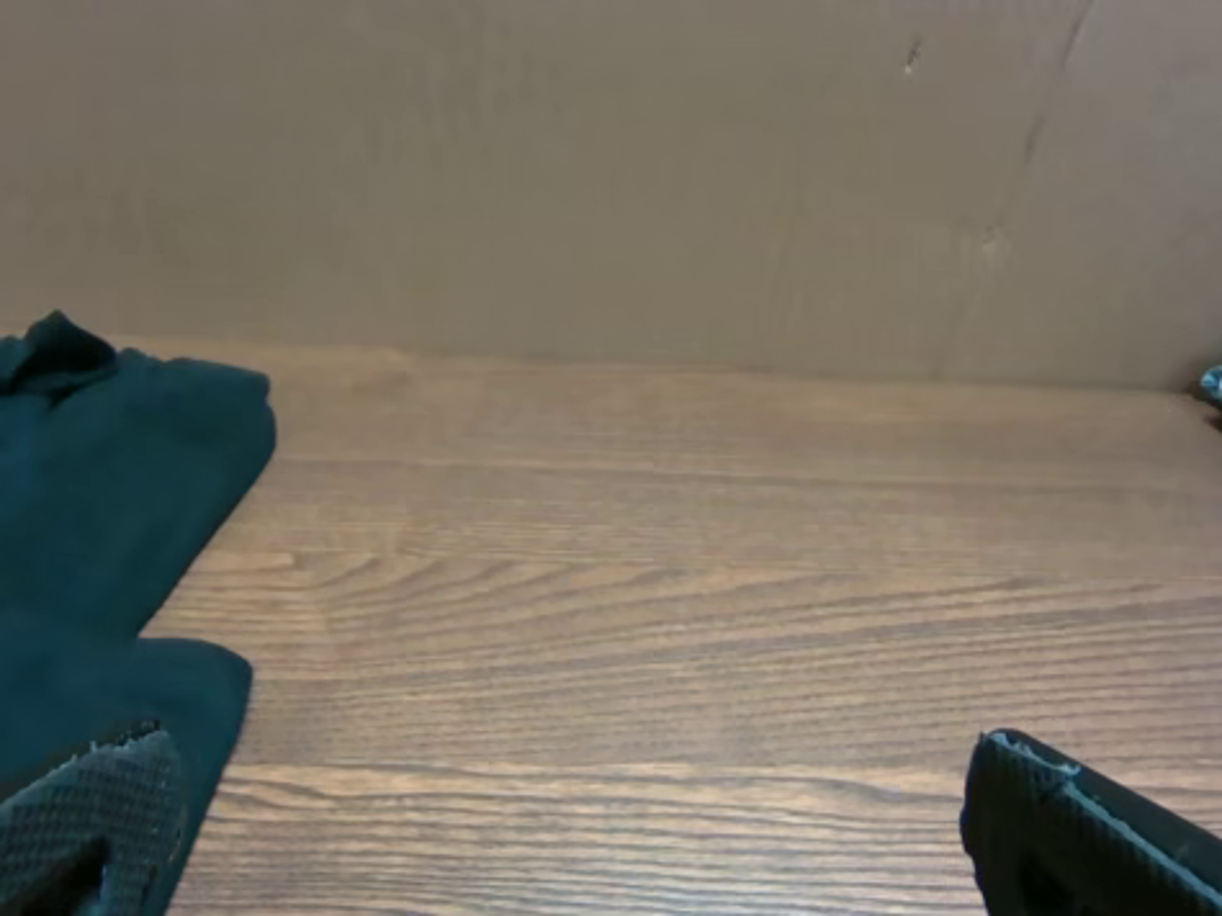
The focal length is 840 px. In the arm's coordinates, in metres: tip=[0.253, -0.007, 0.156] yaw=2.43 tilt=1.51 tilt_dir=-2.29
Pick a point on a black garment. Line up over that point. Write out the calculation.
Black garment: pixel (1, 485)
Where the gripper would land: below the image
Error right in the image ≈ -0.261 m
Error up in the image ≈ 0.274 m
Image right, in the arm's axes = (cos(yaw), sin(yaw)) = (cos(2.43), sin(2.43)) = (-0.757, 0.653)
Image up, in the arm's axes = (-sin(yaw), cos(yaw)) = (-0.653, -0.757)
Move = error right × image right + error up × image up = -0.261 × (-0.757, 0.653) + 0.274 × (-0.653, -0.757) = (0.019, -0.378) m
New position = tip + move = (0.253, -0.007) + (0.019, -0.378) = (0.272, -0.385) m
Length of the move = √(0.019² + (-0.378)²) = 0.378 m
Lined up before moving (within 0.02 m)? 0.378 ≥ 0.02, so no
